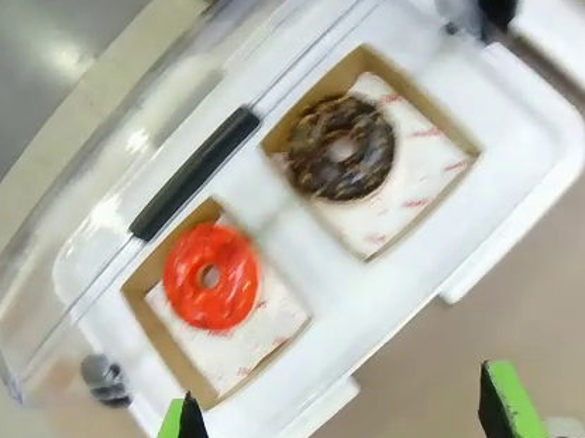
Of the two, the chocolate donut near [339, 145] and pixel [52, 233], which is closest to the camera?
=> pixel [52, 233]
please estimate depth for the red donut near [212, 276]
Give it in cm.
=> 43.4 centimetres
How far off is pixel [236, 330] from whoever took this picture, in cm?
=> 44.1 centimetres
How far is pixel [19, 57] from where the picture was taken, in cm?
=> 185.4 centimetres
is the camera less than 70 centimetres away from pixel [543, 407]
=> yes
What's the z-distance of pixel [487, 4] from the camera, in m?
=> 0.368 metres
